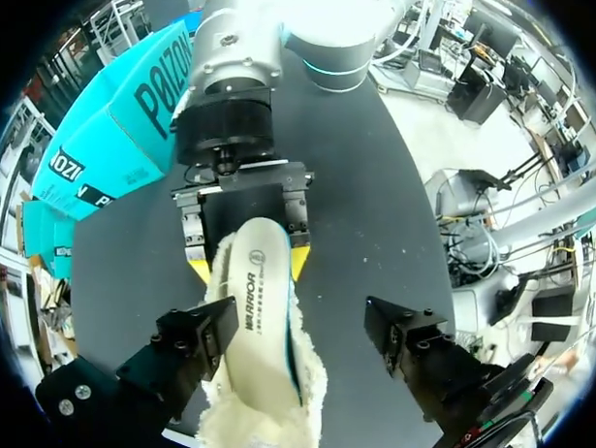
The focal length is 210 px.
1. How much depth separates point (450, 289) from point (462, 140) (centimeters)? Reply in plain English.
Point (462, 140) sits deeper in the scene than point (450, 289), by 109.5cm.
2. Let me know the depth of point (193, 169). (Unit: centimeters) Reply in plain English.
Point (193, 169) sits 25.7cm from the camera.
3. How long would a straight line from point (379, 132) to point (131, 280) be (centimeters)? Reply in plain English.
A straight line from point (379, 132) to point (131, 280) would be 43.1cm long.
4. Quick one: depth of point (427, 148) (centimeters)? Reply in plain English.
From the lens, point (427, 148) is about 122.1cm away.
